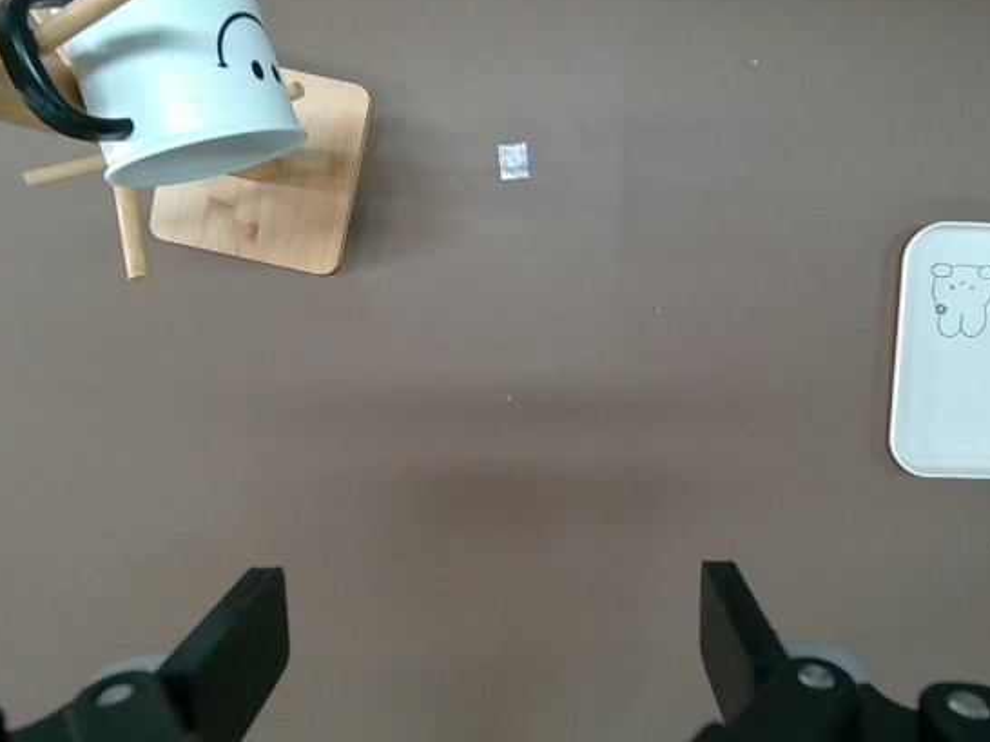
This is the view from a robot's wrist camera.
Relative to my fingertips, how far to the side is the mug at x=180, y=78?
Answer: Left 147 millimetres
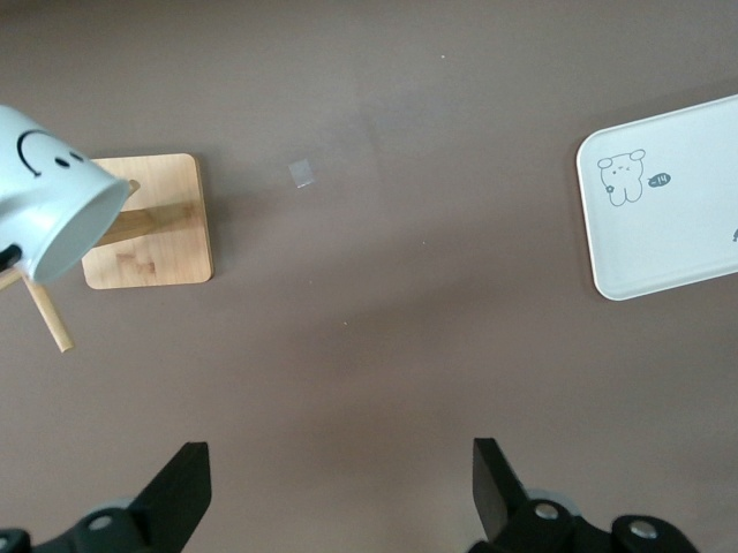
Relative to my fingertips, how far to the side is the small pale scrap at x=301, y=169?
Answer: Left 78 millimetres
